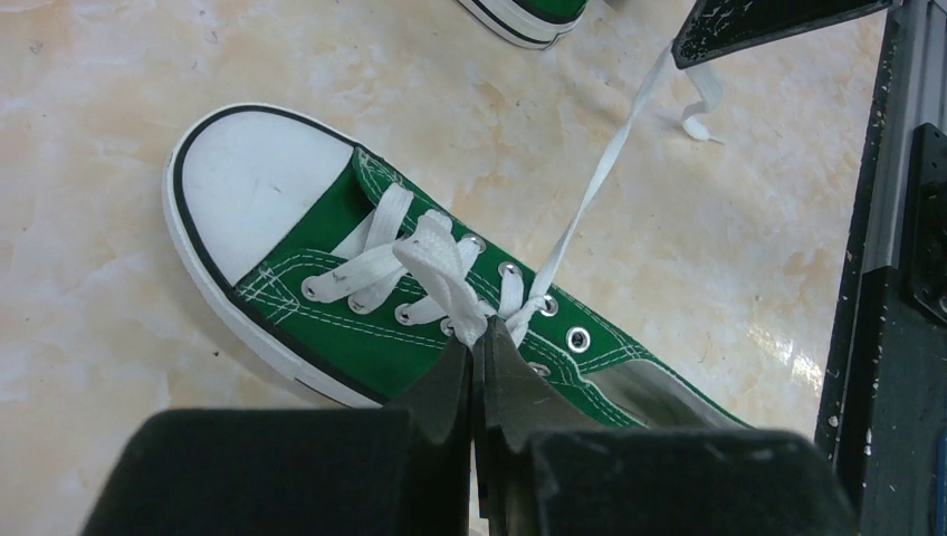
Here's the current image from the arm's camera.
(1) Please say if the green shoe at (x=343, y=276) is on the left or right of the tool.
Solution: left
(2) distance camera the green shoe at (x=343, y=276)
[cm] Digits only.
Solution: 16
